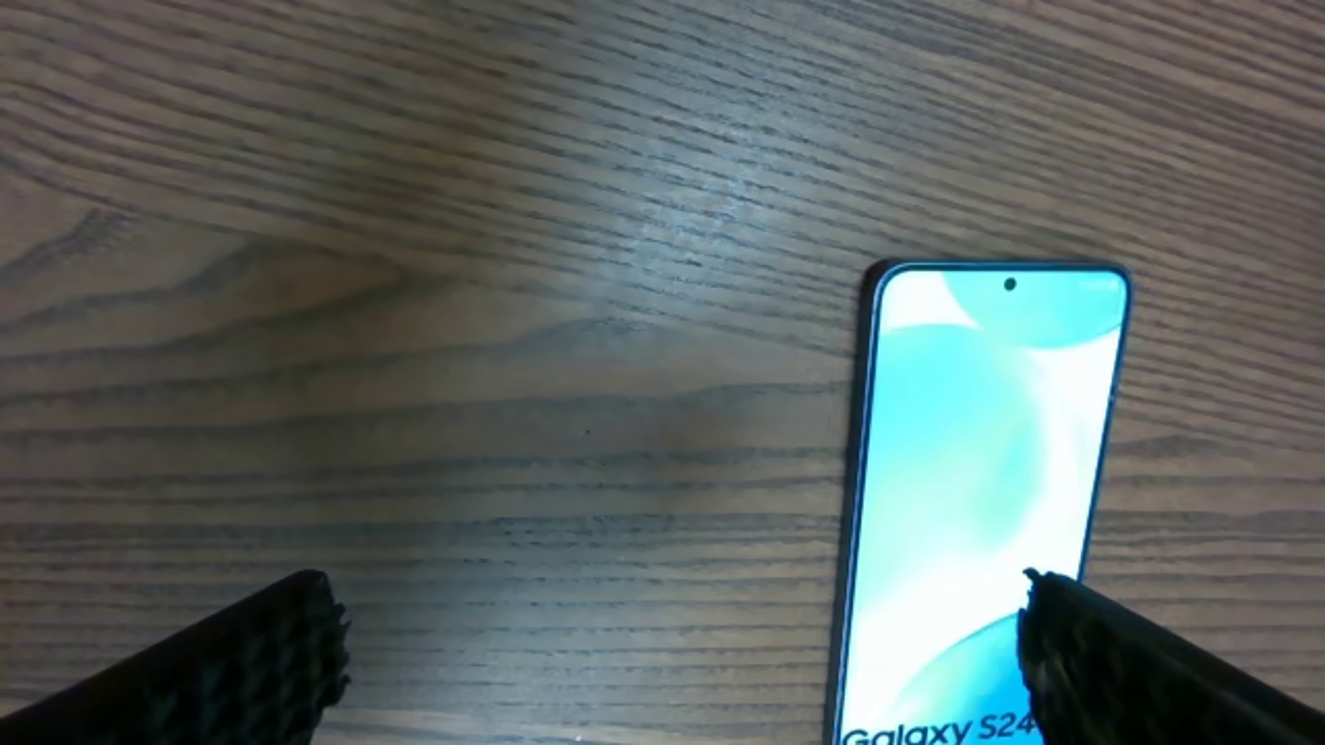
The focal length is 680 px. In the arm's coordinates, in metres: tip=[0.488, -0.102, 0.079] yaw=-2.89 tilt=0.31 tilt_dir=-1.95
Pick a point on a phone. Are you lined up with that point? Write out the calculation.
Phone: pixel (990, 338)
Going straight down, the gripper lands at: (601, 438)
Gap right in the picture ≈ 0.101 m
Gap up in the picture ≈ 0.027 m
Picture right, in the arm's axes = (cos(yaw), sin(yaw)) = (cos(-2.89), sin(-2.89)) = (-0.969, -0.249)
Picture up, in the arm's axes = (-sin(yaw), cos(yaw)) = (0.249, -0.969)
Move = gap right · picture right + gap up · picture up = 0.101 · (-0.969, -0.249) + 0.027 · (0.249, -0.969) = (-0.091, -0.051) m
Goal = tip + move = (0.488, -0.102) + (-0.091, -0.051) = (0.397, -0.153) m
Distance to move = √((-0.091)² + (-0.051)²) = 0.104 m
Lined up (within 0.02 m)? 0.104 ≥ 0.02, so no
